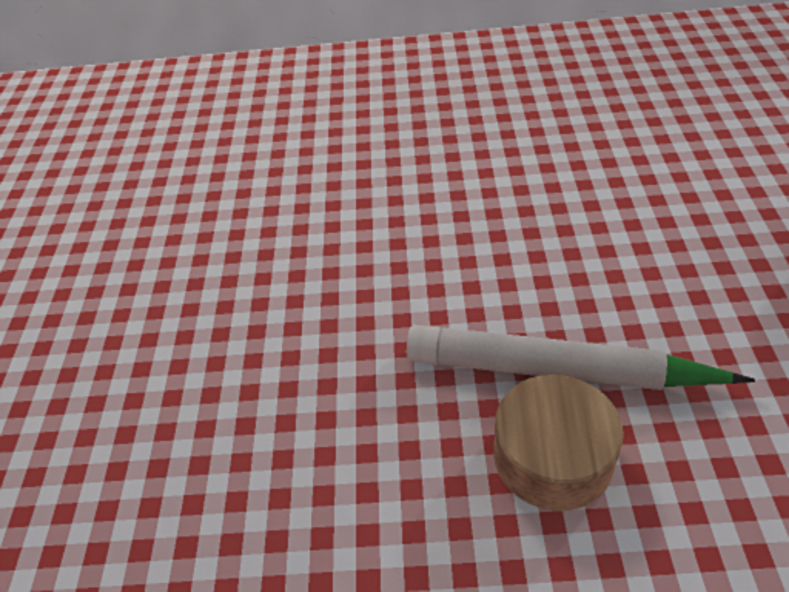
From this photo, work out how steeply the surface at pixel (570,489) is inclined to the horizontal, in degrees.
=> 89
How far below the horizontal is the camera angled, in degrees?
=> 48
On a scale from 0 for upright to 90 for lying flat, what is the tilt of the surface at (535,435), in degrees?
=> 90
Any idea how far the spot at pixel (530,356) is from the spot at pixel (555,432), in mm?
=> 41
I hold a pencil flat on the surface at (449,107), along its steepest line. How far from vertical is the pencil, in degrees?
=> 90
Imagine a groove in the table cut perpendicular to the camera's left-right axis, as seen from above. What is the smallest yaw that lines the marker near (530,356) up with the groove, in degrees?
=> 74
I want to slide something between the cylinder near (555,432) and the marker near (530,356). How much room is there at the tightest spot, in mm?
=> 10
